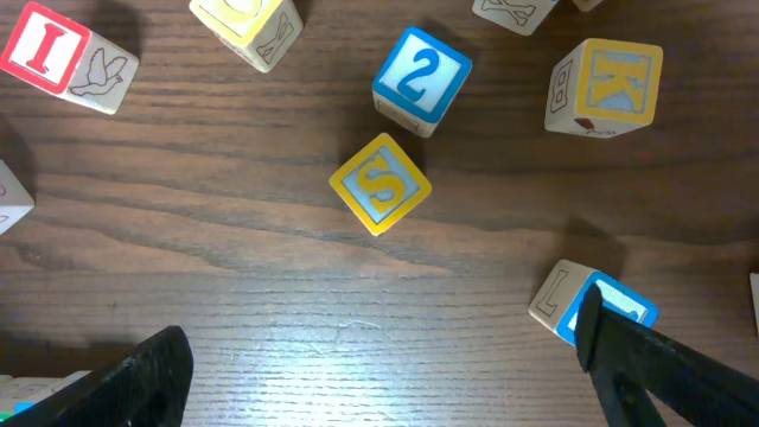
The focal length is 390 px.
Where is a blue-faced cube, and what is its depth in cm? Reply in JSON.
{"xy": [420, 78], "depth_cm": 15.0}
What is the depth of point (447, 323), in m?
0.180
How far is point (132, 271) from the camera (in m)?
0.185
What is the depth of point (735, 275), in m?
0.175
